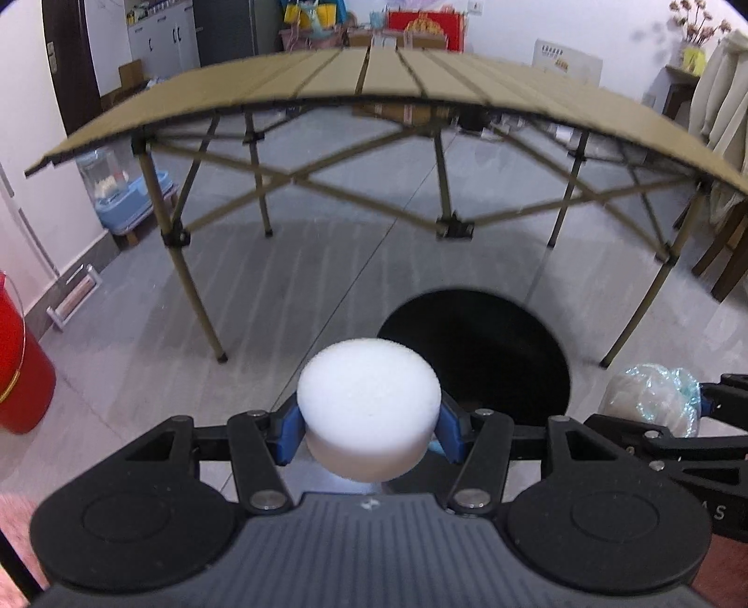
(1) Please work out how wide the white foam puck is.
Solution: ~5.1 cm
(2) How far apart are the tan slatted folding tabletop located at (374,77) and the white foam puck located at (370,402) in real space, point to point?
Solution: ~35.4 cm
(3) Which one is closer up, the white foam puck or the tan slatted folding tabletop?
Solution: the white foam puck
